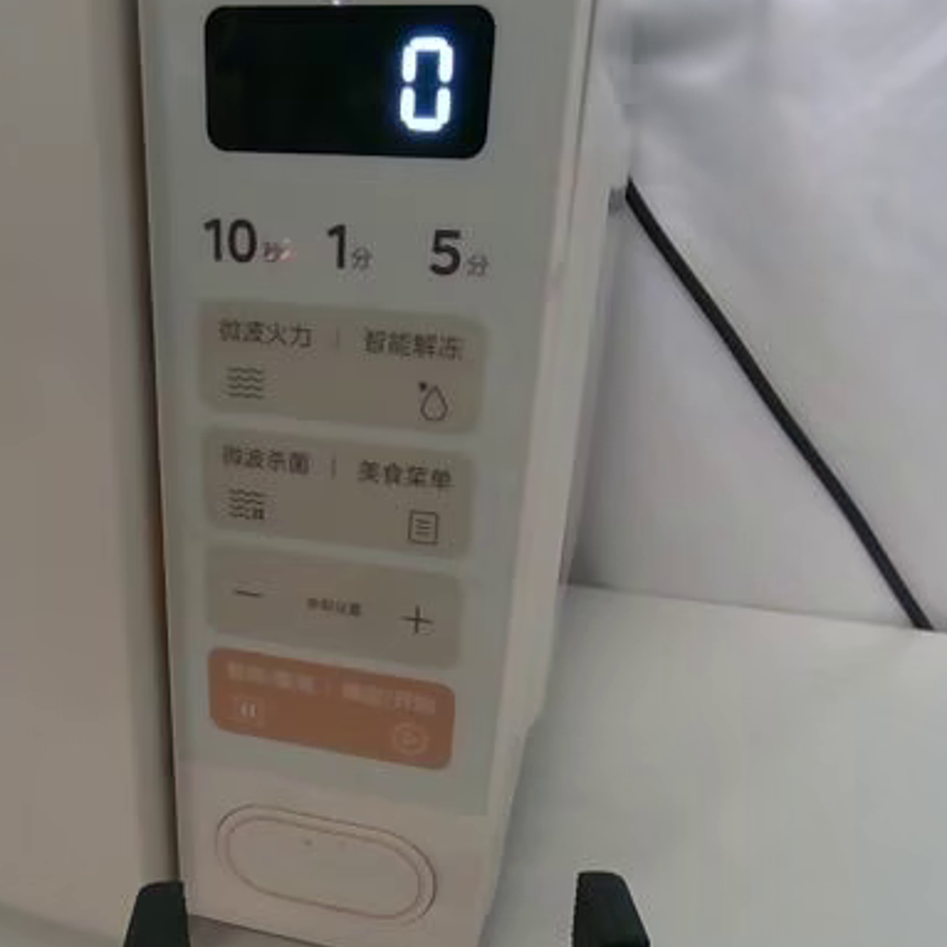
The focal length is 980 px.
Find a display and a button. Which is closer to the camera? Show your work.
Display: at (389, 82), depth ≈ 17.0 cm
Button: at (290, 856), depth ≈ 24.8 cm
Compare the depths: 17.0 < 24.8
Answer: display
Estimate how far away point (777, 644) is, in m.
0.450
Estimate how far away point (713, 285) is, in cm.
43.4
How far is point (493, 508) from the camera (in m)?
0.196
